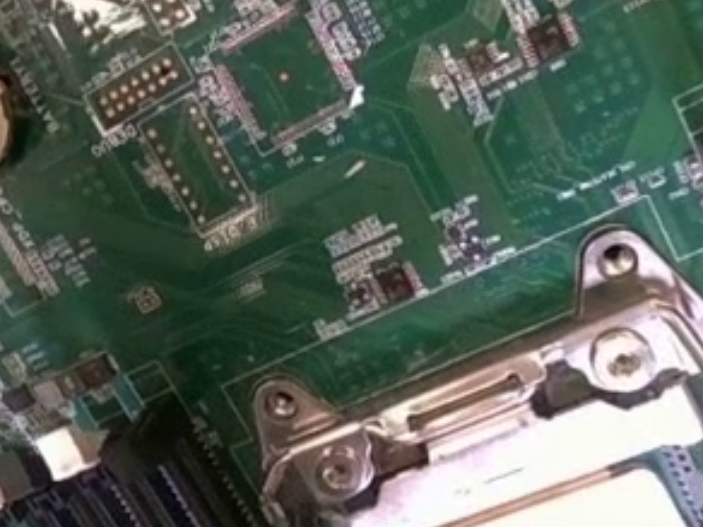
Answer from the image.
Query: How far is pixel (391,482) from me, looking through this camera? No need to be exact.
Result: 15 centimeters
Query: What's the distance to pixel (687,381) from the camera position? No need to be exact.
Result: 14 centimeters
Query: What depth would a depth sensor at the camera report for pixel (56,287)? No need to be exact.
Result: 15 centimeters
